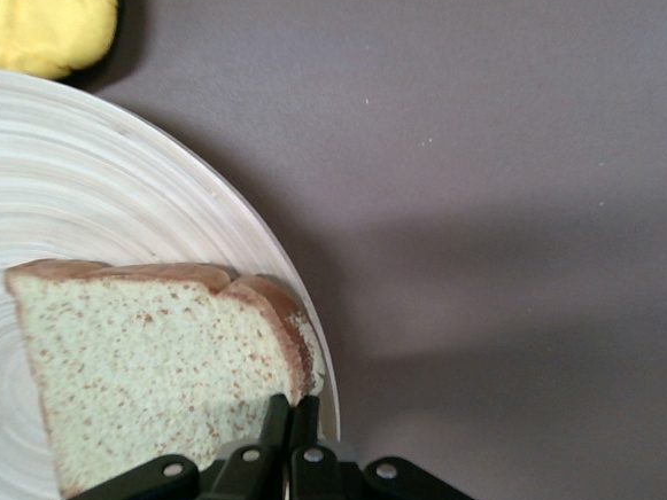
I'm trying to tell which is farther from the camera, the plate at <94, 179> or the surface at <447, 430>.
surface at <447, 430>

What's the range from the camera to the surface at <184, 149>, in centimeters? Number only.
17.2

the depth at the surface at <604, 21>, in centimeters? Number only.
18.5

what is distance of the bread at <152, 356> to the camera
Give it in centimeters. Number only.
17.6

Depth estimate for the surface at <159, 200>, please. Give it in centimeters. Number only.
18.2

Checking: how far is the surface at <485, 125> from my camera right now, in centimeters? Number only.
19.4

